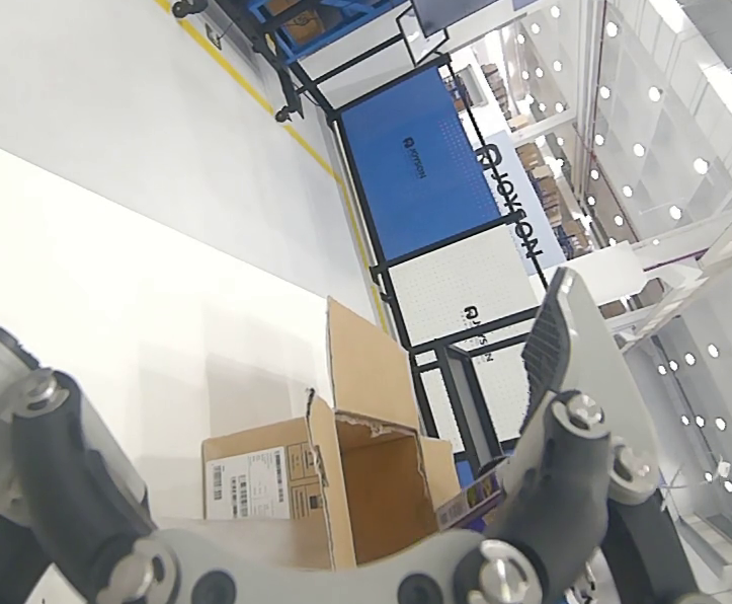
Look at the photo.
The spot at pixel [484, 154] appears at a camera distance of 3.7 meters.
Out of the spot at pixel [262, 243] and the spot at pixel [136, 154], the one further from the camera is the spot at pixel [262, 243].
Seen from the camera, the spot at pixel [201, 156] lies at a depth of 2.0 meters.
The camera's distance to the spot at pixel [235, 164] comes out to 2.3 meters.
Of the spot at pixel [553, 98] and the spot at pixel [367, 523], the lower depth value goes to the spot at pixel [367, 523].
